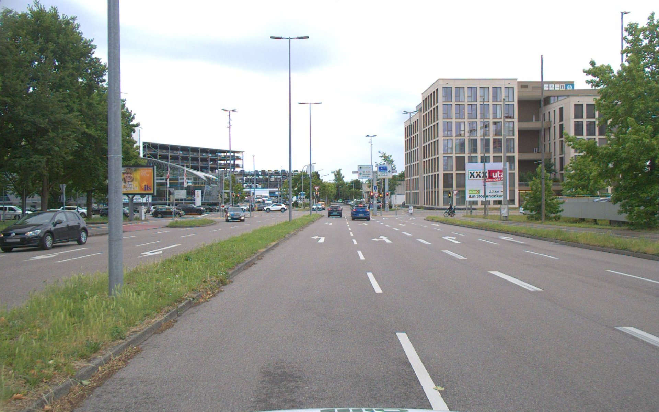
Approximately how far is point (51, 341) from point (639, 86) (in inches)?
1166

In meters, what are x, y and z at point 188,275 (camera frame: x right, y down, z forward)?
(-2.66, 1.26, 10.06)

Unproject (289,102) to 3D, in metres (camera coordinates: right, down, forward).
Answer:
(-3.08, -6.49, 37.64)

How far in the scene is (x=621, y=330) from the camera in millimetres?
6905

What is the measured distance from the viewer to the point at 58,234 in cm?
2165

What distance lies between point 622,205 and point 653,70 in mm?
6626

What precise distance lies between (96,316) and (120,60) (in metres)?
3.57

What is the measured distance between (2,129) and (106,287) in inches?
1652

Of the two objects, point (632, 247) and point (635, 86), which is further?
point (635, 86)

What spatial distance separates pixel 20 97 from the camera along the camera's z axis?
3947cm

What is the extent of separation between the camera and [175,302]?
787cm

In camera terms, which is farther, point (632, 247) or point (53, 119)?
point (53, 119)

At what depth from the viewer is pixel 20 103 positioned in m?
39.4

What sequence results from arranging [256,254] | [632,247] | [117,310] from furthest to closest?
[632,247] > [256,254] > [117,310]

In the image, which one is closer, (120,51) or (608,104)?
(120,51)

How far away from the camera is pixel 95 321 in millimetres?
5699

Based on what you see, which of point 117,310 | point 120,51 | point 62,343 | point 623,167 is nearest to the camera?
point 62,343

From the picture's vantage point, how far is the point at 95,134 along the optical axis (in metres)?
51.7

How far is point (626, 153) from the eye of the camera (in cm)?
2706

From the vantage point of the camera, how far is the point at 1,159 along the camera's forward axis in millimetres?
44062

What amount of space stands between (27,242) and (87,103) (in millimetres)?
34915

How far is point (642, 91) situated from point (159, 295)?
25.4 meters

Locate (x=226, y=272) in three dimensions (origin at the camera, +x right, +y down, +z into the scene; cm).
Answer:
(-222, 136, 1135)
